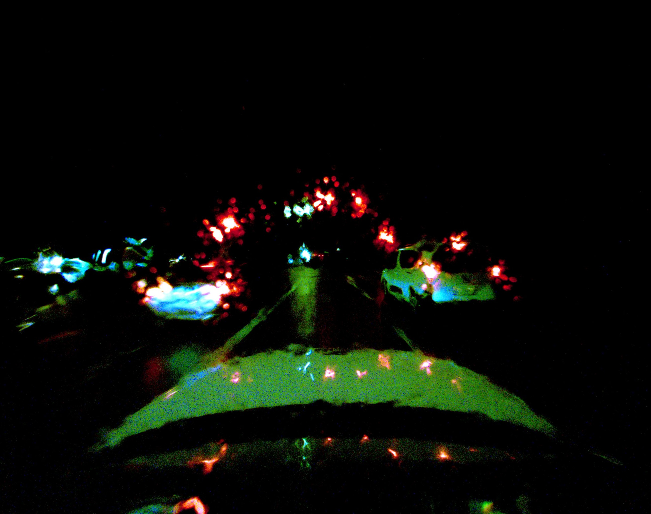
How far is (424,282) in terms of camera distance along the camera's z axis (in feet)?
17.3

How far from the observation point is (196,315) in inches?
197

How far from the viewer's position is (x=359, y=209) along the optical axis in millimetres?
21880

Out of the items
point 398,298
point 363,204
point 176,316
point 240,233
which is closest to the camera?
point 176,316

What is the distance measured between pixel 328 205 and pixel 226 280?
1718 cm

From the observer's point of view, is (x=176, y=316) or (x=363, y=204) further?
(x=363, y=204)

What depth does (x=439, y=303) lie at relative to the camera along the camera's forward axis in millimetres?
5172

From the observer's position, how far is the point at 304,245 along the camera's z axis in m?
41.3

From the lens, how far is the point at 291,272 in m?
33.3

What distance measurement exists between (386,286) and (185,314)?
20.4 feet

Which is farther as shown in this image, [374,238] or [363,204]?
[374,238]

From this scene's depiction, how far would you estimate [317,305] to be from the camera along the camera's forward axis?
293 inches

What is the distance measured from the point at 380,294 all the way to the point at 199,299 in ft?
20.6

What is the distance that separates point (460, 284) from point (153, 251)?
54868mm

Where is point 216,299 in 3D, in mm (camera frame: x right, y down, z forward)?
(-2381, 915, 5107)

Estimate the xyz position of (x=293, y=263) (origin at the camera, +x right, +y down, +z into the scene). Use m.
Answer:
(-5.06, 1.05, 33.36)

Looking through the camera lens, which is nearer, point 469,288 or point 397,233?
point 469,288

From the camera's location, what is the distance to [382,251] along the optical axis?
25.4 m

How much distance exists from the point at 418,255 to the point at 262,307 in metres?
4.47

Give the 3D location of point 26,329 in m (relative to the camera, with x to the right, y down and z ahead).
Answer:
(-2.25, 0.54, 1.81)

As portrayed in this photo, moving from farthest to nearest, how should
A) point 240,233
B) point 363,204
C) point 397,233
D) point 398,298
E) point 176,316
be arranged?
1. point 397,233
2. point 363,204
3. point 240,233
4. point 398,298
5. point 176,316

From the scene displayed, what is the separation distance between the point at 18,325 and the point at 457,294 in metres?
6.01

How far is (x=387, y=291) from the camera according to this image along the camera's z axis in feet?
28.0
